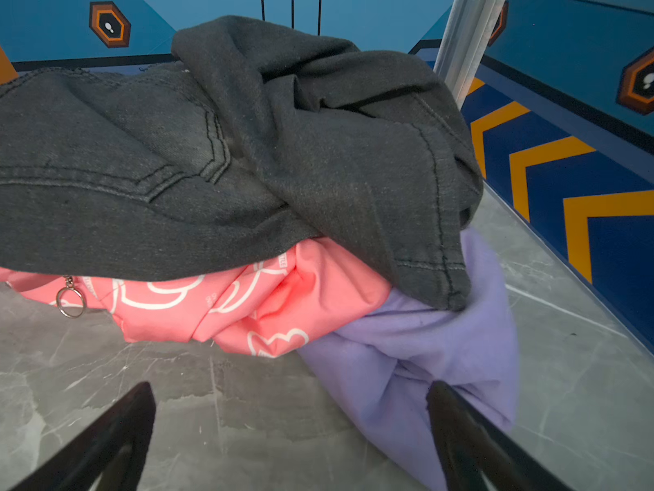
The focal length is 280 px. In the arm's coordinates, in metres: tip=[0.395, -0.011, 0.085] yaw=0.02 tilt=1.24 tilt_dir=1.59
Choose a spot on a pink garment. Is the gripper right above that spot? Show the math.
Pink garment: at (268, 305)
Going straight down, the gripper lands at: (290, 443)
Offset right in the image ≈ -0.010 m
Offset up in the image ≈ 0.047 m
Image right, in the arm's axes = (cos(yaw), sin(yaw)) = (cos(0.02), sin(0.02)) = (1.000, 0.020)
Image up, in the arm's axes = (-sin(yaw), cos(yaw)) = (-0.020, 1.000)
Move = offset right × image right + offset up × image up = -0.010 × (1.000, 0.020) + 0.047 × (-0.020, 1.000) = (-0.011, 0.047) m
Goal = tip + move = (0.395, -0.011) + (-0.011, 0.047) = (0.384, 0.036) m
Distance to move = √((-0.011)² + 0.047²) = 0.048 m
Lined up (within 0.02 m)? 0.048 ≥ 0.02, so no
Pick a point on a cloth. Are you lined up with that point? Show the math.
Cloth: at (412, 345)
Going straight down, the gripper lands at: (290, 443)
Offset right in the image ≈ 0.062 m
Offset up in the image ≈ 0.030 m
Image right, in the arm's axes = (cos(yaw), sin(yaw)) = (cos(0.02), sin(0.02)) = (1.000, 0.020)
Image up, in the arm's axes = (-sin(yaw), cos(yaw)) = (-0.020, 1.000)
Move = offset right × image right + offset up × image up = 0.062 × (1.000, 0.020) + 0.030 × (-0.020, 1.000) = (0.061, 0.031) m
Goal = tip + move = (0.395, -0.011) + (0.061, 0.031) = (0.456, 0.020) m
Distance to move = √(0.061² + 0.031²) = 0.068 m
Lined up (within 0.02 m)? 0.068 ≥ 0.02, so no
